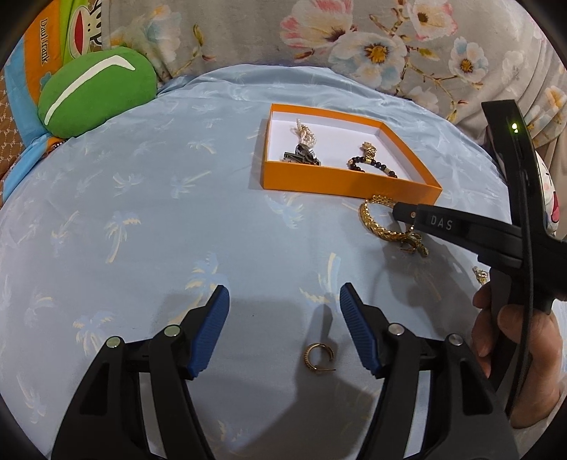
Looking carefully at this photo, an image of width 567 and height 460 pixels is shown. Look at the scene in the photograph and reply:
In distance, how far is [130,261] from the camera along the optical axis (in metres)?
0.135

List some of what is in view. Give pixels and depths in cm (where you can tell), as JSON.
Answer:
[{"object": "small gold hoop earring", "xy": [318, 357]}, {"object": "blue bedspread", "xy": [142, 229], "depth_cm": 15.6}]

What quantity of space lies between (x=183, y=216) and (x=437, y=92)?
762mm

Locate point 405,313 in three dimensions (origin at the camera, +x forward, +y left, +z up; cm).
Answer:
(13.2, -8.9, -6.1)

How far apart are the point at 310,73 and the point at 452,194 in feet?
1.324

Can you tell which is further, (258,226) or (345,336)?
(258,226)

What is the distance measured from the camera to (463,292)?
0.145 meters

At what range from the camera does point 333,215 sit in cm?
19.3

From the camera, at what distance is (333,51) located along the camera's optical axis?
1.390ft

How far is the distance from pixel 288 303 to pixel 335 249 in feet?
0.195

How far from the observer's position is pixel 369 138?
1.109 feet

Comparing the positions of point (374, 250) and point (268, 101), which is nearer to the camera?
point (374, 250)

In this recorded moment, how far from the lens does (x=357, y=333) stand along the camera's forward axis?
81 millimetres

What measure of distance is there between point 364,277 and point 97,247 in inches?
8.69

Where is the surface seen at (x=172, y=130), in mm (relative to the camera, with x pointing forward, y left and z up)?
(295, 181, 162)

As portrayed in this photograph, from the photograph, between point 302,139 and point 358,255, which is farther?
point 302,139

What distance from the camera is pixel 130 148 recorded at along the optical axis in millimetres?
250

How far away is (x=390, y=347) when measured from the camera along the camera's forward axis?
6.3 cm
